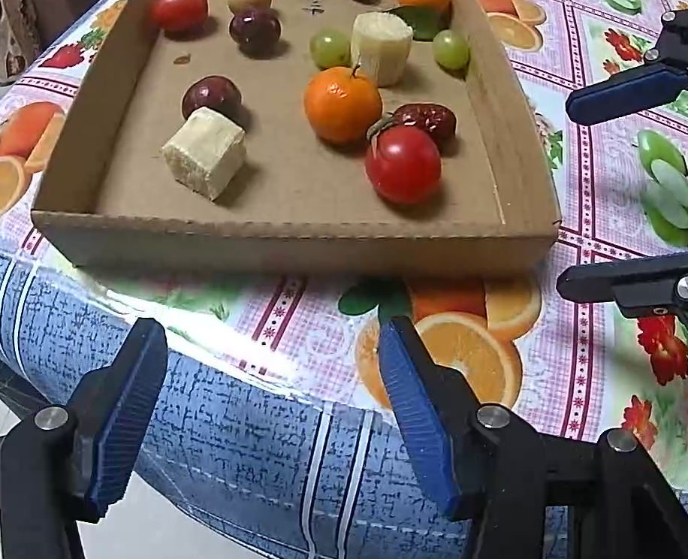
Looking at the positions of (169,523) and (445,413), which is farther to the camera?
(169,523)

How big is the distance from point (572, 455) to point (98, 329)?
0.564 feet

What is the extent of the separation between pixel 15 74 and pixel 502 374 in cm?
191.2

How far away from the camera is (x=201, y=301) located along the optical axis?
177 mm

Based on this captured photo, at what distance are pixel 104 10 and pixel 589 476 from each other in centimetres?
39.2

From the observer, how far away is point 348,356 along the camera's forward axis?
0.561 feet

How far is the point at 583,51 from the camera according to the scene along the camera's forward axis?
0.277m

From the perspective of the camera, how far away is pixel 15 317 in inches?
6.79

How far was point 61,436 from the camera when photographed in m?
0.067

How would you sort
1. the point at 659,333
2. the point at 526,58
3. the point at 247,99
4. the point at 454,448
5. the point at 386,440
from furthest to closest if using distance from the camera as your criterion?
the point at 526,58, the point at 247,99, the point at 659,333, the point at 386,440, the point at 454,448

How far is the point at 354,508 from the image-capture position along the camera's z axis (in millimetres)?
154

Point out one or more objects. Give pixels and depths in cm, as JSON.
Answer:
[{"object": "oranges", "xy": [341, 105], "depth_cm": 19.3}, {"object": "desk", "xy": [595, 180], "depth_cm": 22.3}, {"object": "cardboard tray", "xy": [294, 231], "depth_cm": 15.2}]

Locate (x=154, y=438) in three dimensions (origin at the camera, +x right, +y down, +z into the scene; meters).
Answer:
(-0.072, 0.066, 0.166)

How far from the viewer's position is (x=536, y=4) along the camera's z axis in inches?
11.85

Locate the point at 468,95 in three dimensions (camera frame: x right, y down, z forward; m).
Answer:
(0.074, -0.101, 0.242)

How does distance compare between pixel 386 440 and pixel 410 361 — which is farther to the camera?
pixel 386 440

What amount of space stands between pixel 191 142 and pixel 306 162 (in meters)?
0.056

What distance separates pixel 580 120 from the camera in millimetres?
183
